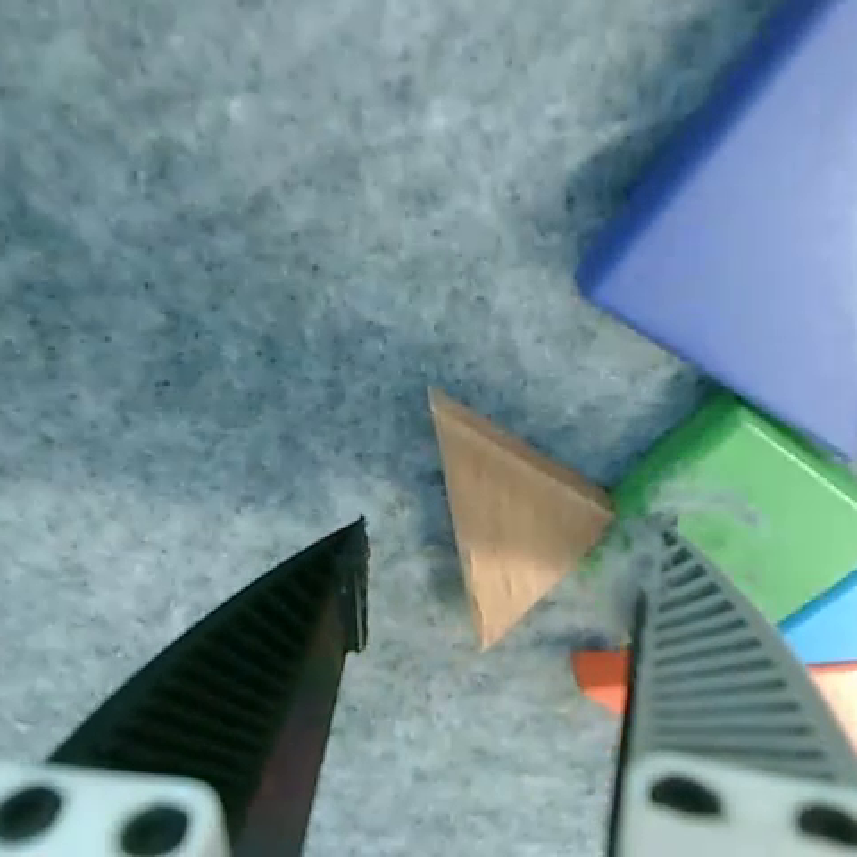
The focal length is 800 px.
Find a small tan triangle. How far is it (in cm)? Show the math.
Position in the image: (516, 518)
Endpoints: (452, 519), (597, 487)
Size in pixels = √((597 − 452)² + (519 − 487)²) = 148 px
True size ≈ 2.2 cm
Distance = focal length × true size ÷ size in pixels = 800 × 2.2 ÷ 148 = 11.9 cm
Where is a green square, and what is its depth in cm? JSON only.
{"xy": [757, 509], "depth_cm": 11.7}
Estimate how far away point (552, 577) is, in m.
0.124
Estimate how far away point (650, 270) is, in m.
0.097
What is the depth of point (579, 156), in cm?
9.8
